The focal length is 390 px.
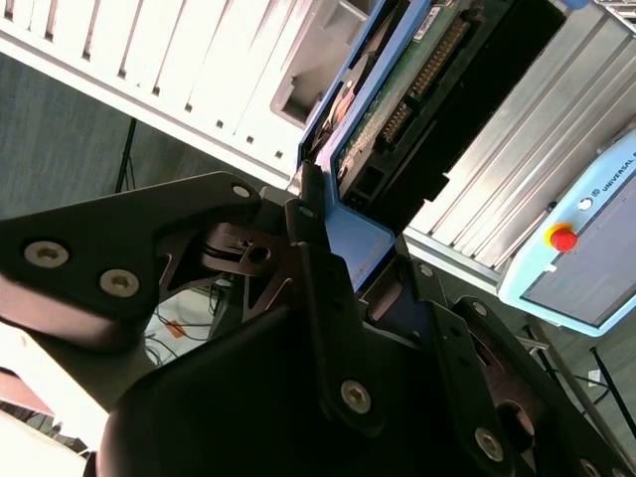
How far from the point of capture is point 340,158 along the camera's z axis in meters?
0.154

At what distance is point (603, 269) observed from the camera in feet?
1.807

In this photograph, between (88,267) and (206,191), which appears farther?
(206,191)

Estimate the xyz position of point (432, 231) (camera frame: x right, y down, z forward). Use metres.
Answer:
(0.163, -0.007, 0.555)

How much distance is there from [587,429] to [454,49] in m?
0.102

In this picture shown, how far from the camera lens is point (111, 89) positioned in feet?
1.490

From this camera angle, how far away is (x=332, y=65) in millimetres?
434

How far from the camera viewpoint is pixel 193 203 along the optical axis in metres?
0.096

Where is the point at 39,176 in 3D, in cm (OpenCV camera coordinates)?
(-98.6, -21.2, 138.2)

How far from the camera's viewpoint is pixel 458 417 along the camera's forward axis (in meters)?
0.073

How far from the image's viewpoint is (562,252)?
0.532 metres

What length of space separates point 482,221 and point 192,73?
41.9cm

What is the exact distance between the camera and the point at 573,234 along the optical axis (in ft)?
1.610

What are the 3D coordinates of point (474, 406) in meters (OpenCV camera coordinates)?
(0.031, 0.034, 0.078)

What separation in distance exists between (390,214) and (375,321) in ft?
0.118

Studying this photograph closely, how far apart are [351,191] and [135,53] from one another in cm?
41.5

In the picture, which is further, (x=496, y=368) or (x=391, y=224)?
(x=391, y=224)

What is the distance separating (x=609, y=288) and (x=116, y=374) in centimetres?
68.6

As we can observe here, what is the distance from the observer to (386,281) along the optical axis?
0.428 feet

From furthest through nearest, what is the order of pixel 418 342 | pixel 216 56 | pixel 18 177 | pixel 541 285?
pixel 18 177 → pixel 541 285 → pixel 216 56 → pixel 418 342

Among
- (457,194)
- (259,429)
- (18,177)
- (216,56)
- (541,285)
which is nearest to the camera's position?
(259,429)

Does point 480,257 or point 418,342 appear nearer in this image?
point 418,342

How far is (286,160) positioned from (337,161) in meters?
0.352
